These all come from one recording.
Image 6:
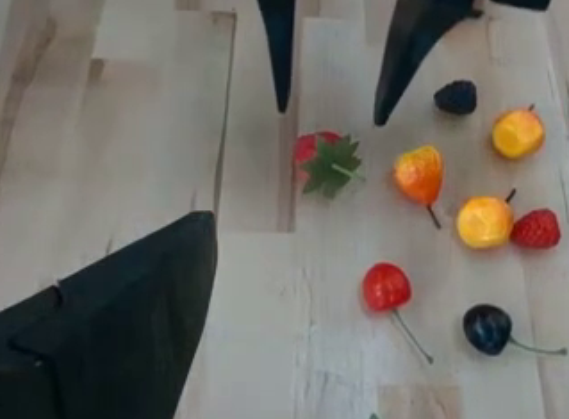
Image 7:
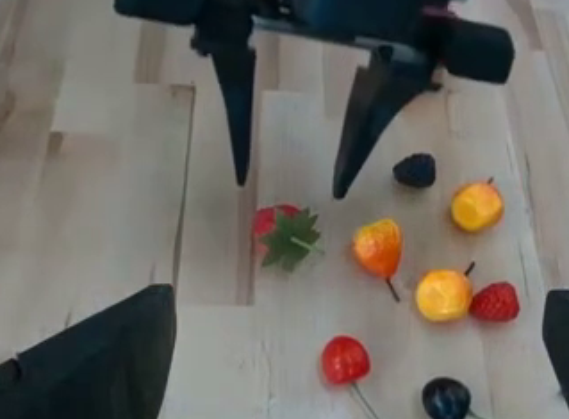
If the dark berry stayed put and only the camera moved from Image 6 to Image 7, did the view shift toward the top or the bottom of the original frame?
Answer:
the top
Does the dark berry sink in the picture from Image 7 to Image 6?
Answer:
no
